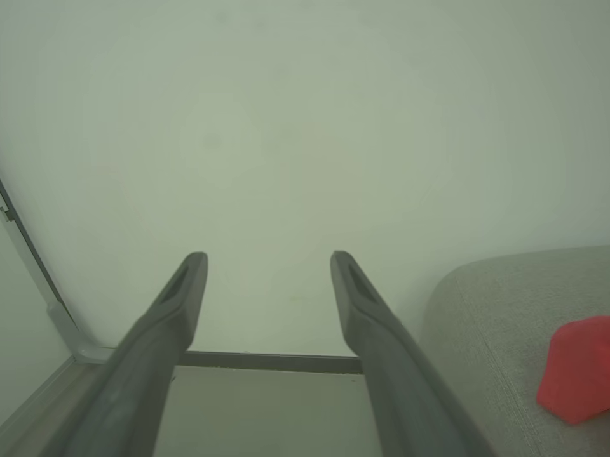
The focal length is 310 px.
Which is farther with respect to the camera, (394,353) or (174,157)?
(174,157)

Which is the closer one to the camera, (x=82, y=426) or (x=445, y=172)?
(x=82, y=426)

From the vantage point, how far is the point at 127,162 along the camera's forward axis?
0.595 meters

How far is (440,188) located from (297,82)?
28.3cm

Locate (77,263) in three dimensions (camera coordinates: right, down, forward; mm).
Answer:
(-564, 86, 717)

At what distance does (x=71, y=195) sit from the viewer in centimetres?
64.3

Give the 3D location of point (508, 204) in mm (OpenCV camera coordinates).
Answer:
(321, -37, 514)

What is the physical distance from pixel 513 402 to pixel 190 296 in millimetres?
311

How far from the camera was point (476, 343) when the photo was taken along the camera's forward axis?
348mm

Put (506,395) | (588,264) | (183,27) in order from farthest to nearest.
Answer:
1. (183,27)
2. (588,264)
3. (506,395)

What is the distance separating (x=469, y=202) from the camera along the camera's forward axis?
1.716 ft

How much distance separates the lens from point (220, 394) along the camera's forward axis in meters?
0.690

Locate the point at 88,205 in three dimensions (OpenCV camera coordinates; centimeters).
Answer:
(-47.8, -5.3, 64.7)

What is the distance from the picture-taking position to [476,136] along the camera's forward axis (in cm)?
48.5

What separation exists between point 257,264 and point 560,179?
525 millimetres

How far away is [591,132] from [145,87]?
692 millimetres

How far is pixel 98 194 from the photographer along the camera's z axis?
63.3 centimetres

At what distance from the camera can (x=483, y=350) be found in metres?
0.333

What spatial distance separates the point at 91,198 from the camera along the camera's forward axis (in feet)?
2.100

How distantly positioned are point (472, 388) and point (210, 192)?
1.668 ft

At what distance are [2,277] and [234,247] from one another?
54.9 cm

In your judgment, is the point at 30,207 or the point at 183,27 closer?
the point at 183,27

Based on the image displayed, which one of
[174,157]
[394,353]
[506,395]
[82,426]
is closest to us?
[82,426]
